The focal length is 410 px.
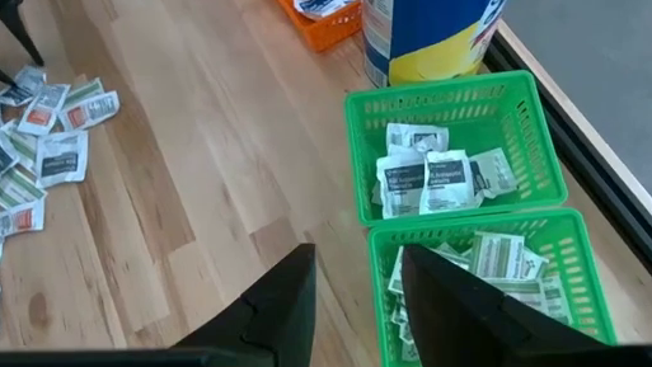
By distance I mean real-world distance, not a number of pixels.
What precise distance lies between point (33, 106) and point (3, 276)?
17.6 centimetres

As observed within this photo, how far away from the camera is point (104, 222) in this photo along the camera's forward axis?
381 millimetres

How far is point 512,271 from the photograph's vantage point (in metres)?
0.287

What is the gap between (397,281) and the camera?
308 mm

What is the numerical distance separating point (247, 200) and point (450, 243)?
0.181 metres

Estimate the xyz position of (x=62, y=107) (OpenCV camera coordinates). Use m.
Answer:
(-0.274, -0.079, 0.425)

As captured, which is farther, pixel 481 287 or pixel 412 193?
pixel 412 193

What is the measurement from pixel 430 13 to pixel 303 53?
0.596 ft

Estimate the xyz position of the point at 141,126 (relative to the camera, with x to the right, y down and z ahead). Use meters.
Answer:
(-0.185, -0.057, 0.412)

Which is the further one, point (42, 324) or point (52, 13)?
point (52, 13)

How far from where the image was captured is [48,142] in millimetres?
411

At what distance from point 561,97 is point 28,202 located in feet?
1.679

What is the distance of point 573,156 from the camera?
1.134ft

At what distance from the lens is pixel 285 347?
0.064 metres

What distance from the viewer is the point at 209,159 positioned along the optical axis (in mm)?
393

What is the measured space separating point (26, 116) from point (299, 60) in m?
0.290

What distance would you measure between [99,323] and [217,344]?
0.359 meters

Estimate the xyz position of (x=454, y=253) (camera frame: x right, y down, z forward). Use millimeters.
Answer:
(98, 53, 312)

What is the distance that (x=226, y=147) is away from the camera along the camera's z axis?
1.298 ft

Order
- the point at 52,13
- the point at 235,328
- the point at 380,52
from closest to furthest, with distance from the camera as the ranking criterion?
the point at 235,328 < the point at 380,52 < the point at 52,13

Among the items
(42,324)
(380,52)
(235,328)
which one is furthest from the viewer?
(42,324)

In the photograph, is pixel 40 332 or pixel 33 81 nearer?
pixel 40 332

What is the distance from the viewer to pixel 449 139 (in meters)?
0.372
